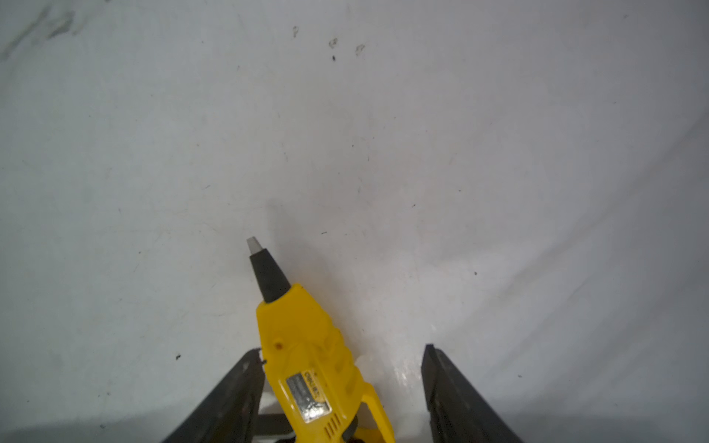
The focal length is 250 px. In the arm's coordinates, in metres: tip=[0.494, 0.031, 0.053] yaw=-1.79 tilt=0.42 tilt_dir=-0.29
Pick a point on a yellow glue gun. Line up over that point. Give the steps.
Yellow glue gun: at (306, 345)
Going straight down, the gripper lands at: (345, 338)
Gap right in the image ≈ -0.016 m
Gap up in the image ≈ 0.004 m
Image right, in the arm's axes = (cos(yaw), sin(yaw)) = (cos(-1.79), sin(-1.79)) = (-0.217, -0.976)
Image up, in the arm's axes = (-sin(yaw), cos(yaw)) = (0.976, -0.217)
Move = gap right * image right + gap up * image up = -0.016 * (-0.217, -0.976) + 0.004 * (0.976, -0.217) = (0.007, 0.015) m
Target = tip + move = (0.494, 0.031) + (0.007, 0.015) = (0.501, 0.046) m
Length of the move = sqrt(0.007^2 + 0.015^2) = 0.017 m
Already lined up (within 0.02 m)? 0.017 < 0.02, so yes
